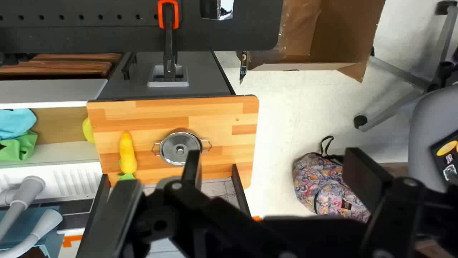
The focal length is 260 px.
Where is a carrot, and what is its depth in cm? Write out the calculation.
Position in the image: (127, 154)
Opposite edges: (128, 132), (128, 174)
Size in the image = 174 - 132 = 42 px
Physical size ≈ 10.2 cm
Depth = focal length × physical size / size in the image = 260 × 10.2 / 42 = 63.1 cm
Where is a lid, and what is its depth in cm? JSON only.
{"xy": [176, 151], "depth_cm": 63.2}
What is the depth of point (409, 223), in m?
0.08
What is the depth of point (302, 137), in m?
1.39
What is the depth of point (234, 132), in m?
0.67
